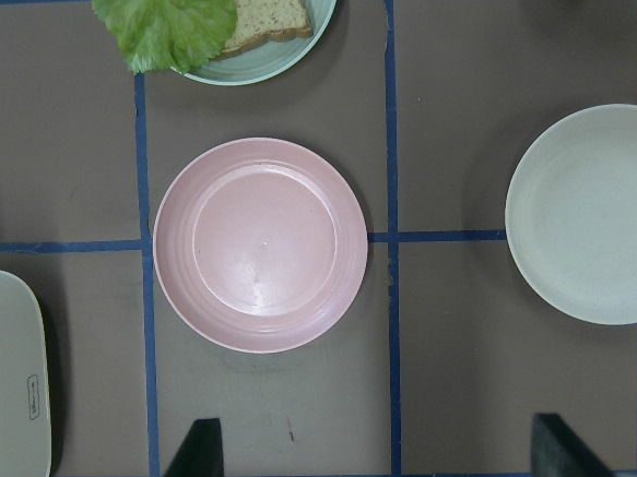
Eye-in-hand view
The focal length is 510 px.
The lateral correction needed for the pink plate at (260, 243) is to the left.
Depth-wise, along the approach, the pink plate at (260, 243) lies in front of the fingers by 34.1 cm.
